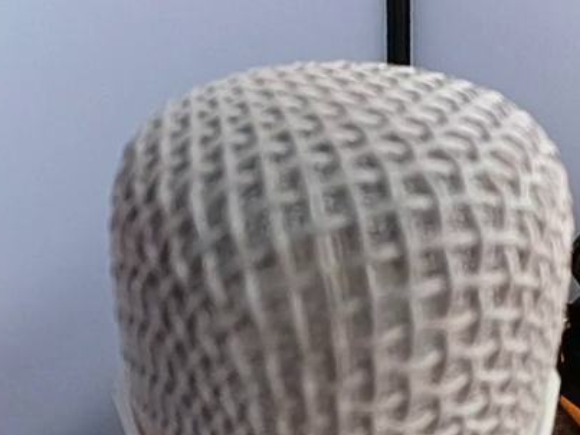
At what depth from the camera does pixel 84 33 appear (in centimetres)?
39.2

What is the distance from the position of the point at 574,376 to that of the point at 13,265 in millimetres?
435

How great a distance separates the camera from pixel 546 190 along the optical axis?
0.166 feet

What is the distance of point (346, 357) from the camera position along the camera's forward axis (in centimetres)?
4.7

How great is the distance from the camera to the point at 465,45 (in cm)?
70.8

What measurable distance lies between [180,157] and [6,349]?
0.445 m

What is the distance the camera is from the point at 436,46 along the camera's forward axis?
0.741m

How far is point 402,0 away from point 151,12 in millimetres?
452

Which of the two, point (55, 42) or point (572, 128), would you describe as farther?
point (572, 128)

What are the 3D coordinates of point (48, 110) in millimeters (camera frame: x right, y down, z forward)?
(-209, -93, 387)

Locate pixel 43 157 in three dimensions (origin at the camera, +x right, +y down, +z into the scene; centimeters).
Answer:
(-21.5, -5.3, 39.4)

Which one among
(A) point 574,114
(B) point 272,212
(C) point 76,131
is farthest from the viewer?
(A) point 574,114

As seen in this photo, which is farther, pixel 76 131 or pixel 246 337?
pixel 76 131

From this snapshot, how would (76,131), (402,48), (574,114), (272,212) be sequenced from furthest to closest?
(402,48)
(574,114)
(76,131)
(272,212)

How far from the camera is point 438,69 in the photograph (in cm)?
75.5

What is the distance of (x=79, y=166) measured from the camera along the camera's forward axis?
1.391 ft

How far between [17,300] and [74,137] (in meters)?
0.156

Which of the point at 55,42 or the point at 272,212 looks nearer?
the point at 272,212

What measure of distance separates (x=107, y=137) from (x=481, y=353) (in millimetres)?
445

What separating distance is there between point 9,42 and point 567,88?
0.693 metres

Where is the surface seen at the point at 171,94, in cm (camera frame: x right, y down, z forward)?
(-12.1, -12.5, 48.5)

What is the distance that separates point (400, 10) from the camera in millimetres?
736

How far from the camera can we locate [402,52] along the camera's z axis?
30.23 inches
